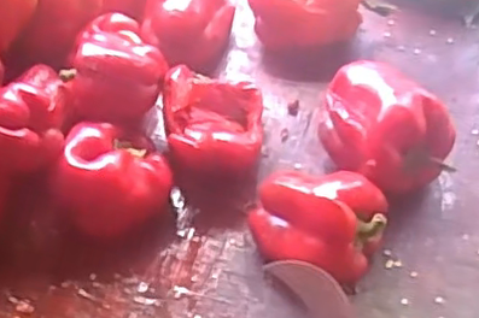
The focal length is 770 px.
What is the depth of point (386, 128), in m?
0.544
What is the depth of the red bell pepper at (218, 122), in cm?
60.3
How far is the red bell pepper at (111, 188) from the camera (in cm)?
58.1
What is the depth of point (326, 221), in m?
0.509
